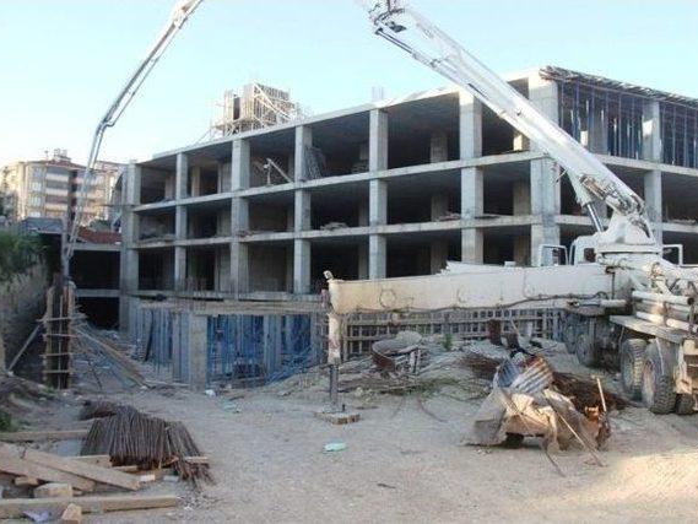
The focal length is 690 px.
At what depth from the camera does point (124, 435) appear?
8.89 meters

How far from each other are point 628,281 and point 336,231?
19592 millimetres

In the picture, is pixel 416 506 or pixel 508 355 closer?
pixel 416 506

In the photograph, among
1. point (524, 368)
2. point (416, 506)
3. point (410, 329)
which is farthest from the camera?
point (410, 329)

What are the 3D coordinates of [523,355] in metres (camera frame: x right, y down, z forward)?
(3.82, 2.04, 15.12)

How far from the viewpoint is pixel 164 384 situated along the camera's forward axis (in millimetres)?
17763

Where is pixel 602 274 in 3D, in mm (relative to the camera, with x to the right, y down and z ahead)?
(5162, 249, 13984)

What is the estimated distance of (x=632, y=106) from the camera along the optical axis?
28.4 metres

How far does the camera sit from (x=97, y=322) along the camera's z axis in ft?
164

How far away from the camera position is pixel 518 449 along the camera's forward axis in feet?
30.2

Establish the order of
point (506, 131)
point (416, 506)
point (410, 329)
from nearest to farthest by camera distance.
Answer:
1. point (416, 506)
2. point (410, 329)
3. point (506, 131)

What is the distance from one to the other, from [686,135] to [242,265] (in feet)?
74.3

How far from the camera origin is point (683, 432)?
10.1 m

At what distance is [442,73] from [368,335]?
24.4ft

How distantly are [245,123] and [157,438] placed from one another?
1495 inches

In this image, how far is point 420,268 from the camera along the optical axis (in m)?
39.6

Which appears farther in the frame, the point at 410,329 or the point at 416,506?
the point at 410,329

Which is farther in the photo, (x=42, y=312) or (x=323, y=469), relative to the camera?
(x=42, y=312)

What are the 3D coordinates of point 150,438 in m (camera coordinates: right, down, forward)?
(-2.51, 2.24, 8.81)

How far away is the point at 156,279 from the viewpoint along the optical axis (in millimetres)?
50834

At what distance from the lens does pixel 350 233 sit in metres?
31.6

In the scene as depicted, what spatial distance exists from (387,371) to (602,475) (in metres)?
7.67

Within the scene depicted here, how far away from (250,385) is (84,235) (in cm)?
3488
